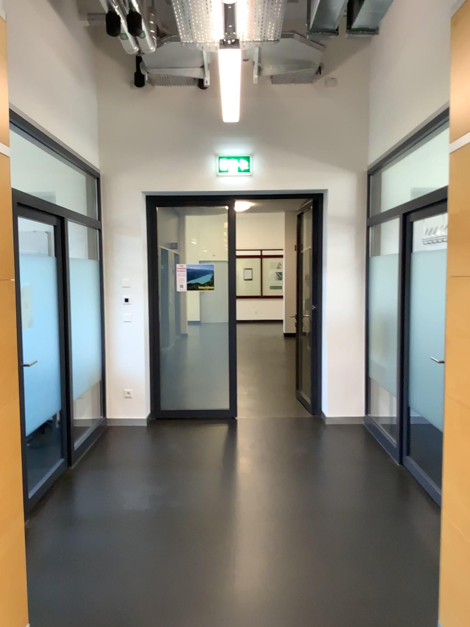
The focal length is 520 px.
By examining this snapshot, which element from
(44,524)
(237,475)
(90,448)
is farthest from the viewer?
(90,448)

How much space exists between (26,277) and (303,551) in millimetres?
2600

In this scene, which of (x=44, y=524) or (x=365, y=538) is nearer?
(x=365, y=538)

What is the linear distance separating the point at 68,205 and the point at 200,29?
169 centimetres

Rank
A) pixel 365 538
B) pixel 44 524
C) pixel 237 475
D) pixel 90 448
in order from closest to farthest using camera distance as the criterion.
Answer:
pixel 365 538, pixel 44 524, pixel 237 475, pixel 90 448

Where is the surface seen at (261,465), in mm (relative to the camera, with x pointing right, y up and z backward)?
(228, -1297, -4242)

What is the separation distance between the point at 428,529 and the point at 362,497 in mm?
560

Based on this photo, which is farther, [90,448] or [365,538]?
[90,448]

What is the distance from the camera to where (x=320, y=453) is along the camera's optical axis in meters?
4.50

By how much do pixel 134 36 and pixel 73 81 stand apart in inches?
35.9

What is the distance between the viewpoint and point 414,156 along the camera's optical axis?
3.93 meters

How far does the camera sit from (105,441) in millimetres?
4949

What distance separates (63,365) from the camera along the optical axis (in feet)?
13.7

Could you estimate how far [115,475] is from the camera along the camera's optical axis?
4.11 meters

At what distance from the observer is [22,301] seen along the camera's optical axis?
11.9 feet

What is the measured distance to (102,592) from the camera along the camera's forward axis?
2609 mm

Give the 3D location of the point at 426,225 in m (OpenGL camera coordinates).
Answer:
(1.42, 0.60, -3.84)

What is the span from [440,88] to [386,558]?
291cm

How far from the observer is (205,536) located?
315 centimetres

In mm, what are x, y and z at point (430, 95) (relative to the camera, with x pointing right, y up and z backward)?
(1345, 1442, -3545)

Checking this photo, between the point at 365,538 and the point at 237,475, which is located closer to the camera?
the point at 365,538

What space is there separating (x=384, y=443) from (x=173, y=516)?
7.00ft

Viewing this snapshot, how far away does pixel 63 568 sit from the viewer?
2.84 metres
